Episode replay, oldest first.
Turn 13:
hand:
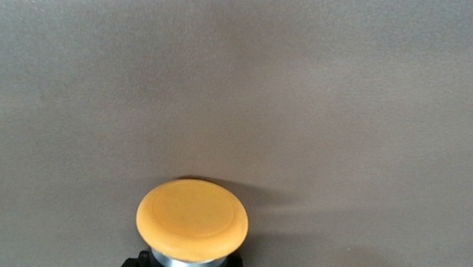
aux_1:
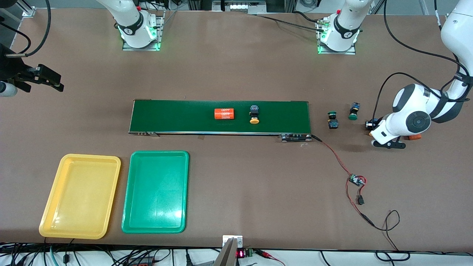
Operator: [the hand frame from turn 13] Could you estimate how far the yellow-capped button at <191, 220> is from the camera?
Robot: 11.8 centimetres
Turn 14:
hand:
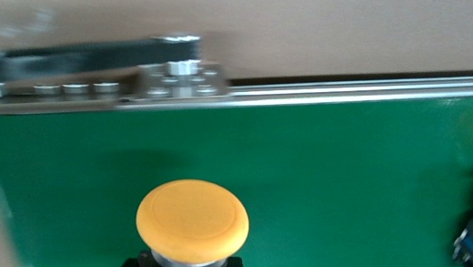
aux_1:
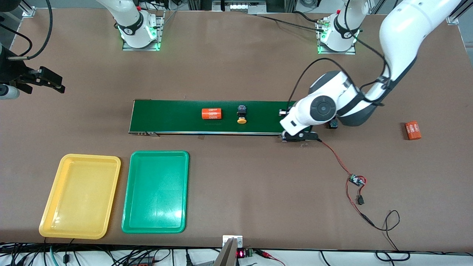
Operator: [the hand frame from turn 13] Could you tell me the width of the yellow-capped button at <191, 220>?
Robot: 3.9 centimetres
